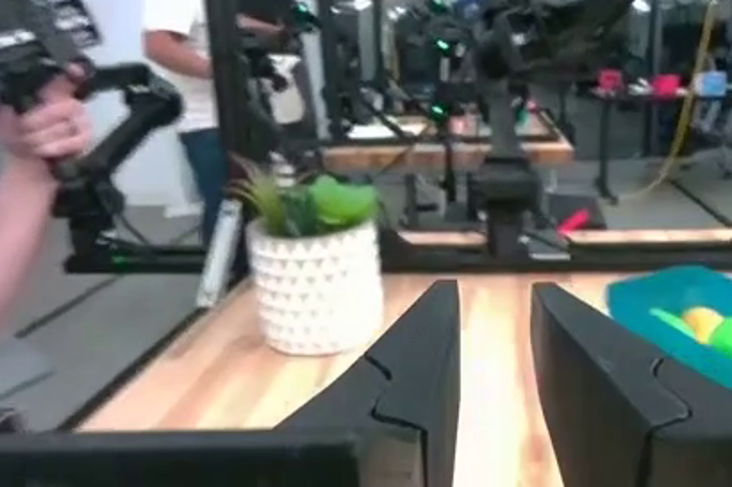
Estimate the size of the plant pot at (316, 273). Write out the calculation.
True span ≈ 12.5 cm
Edges: (256, 288), (381, 288)
Span in the image = 381 − 256 = 125 px
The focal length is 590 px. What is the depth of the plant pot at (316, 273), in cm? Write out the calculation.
Depth = focal length × true span / span in the image = 590 × 12.5 / 125 = 59.0 cm
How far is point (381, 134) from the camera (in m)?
2.022
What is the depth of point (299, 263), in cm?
55.7
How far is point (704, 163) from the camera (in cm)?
514.0
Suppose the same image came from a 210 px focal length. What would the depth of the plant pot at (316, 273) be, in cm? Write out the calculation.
Depth = focal length × true span / span in the image = 210 × 12.5 / 125 = 21.0 cm
